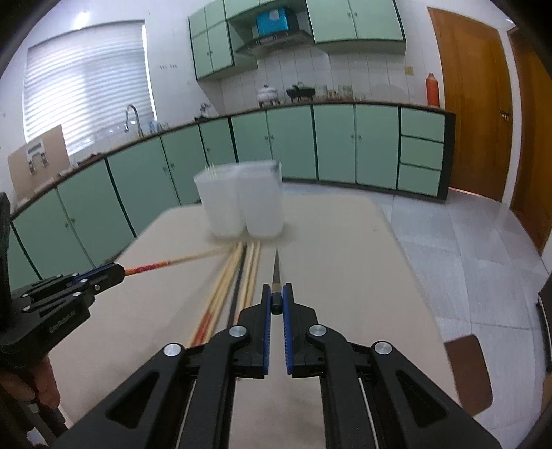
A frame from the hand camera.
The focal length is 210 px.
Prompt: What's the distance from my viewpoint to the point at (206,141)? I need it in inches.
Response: 71.5

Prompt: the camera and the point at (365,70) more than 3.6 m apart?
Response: No

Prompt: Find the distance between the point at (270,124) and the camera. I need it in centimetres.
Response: 182.1

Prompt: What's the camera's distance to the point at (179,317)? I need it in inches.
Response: 9.8

